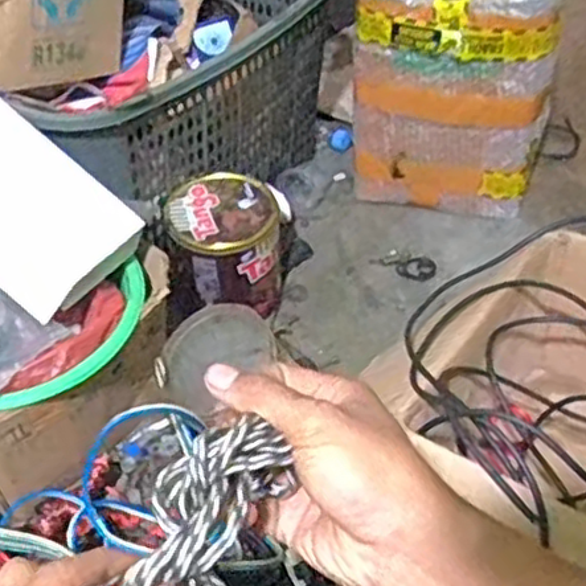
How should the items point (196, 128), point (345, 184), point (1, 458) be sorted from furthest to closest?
point (345, 184)
point (196, 128)
point (1, 458)

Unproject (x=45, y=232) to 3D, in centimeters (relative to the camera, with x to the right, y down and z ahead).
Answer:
(-25.5, -6.2, 84.8)

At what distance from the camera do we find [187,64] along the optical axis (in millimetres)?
1065

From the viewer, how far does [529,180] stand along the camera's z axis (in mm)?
1207

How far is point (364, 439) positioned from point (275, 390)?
1.78 inches

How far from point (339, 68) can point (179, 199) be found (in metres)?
0.554

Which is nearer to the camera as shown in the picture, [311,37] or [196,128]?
[196,128]

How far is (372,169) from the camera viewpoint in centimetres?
121.3

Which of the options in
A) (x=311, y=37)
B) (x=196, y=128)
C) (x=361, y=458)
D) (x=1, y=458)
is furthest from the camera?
(x=311, y=37)

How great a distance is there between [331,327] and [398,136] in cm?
28.5

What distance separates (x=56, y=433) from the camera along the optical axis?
0.859 m

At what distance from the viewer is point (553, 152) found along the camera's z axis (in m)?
1.260

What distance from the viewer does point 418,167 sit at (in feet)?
3.885

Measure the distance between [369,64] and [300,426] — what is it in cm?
83.8

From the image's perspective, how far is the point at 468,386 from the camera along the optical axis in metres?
0.894

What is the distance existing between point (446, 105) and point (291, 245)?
0.282m

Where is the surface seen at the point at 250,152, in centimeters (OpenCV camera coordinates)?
(-6.0, -19.5, 116.2)

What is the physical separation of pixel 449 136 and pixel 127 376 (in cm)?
54.5

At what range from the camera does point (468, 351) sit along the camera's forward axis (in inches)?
31.36

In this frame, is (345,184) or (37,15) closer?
(37,15)

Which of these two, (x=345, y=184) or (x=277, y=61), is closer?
(x=277, y=61)

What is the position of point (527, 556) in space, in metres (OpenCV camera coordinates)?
(0.098, 0.110, 0.341)

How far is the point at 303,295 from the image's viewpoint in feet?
3.741
